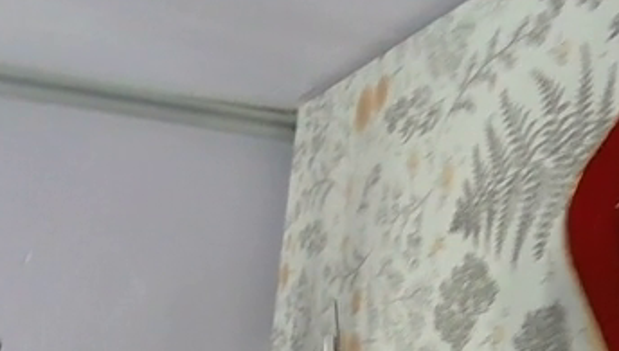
I need to know if the spot at pixel (276, 191) is closer than 60 cm to the camera. (yes/no) -> no
depth of the spot at pixel (99, 312) -> approx. 91.1 cm
i need the depth for the spot at pixel (211, 265) -> approx. 94.9 cm
